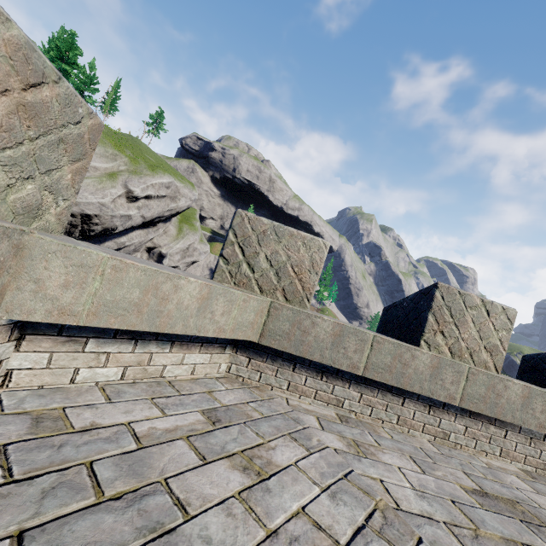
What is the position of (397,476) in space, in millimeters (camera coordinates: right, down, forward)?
(1046, 1715, 2301)

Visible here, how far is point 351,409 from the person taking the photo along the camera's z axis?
135 inches

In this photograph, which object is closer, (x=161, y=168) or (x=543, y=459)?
(x=543, y=459)

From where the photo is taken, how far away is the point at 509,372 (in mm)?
79250

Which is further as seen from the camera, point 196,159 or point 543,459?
point 196,159

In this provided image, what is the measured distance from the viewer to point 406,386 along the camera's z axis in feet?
11.2

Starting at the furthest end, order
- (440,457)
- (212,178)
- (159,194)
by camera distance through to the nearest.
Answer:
1. (212,178)
2. (159,194)
3. (440,457)

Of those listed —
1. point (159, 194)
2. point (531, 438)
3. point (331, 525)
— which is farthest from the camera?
point (159, 194)

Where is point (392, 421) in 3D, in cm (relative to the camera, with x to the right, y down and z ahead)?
(152, 190, 348)

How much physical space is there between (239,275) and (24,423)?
238 centimetres

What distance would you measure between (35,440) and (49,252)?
1024 millimetres

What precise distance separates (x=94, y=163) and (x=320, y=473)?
124ft

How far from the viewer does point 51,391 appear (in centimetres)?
191

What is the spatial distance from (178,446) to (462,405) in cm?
352

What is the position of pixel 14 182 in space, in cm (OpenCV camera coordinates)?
(-156, -54, 165)

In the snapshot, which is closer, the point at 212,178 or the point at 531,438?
the point at 531,438

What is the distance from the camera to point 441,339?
12.6 ft

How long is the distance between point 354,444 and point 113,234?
38.8 meters

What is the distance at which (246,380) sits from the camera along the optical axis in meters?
3.34

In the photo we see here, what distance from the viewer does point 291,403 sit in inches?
125

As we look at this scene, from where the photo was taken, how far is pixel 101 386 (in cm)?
221

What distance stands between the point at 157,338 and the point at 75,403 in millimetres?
751

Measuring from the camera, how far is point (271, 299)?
3.60 metres
